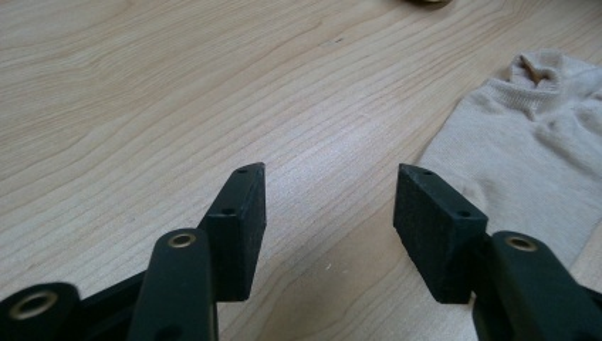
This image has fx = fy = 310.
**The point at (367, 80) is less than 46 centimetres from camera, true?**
Yes

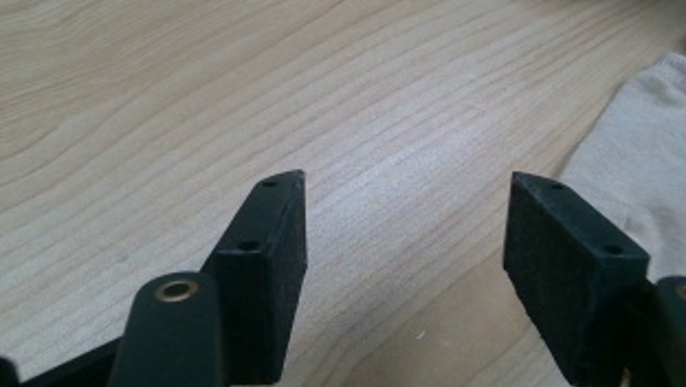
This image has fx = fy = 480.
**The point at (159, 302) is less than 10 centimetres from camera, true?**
Yes

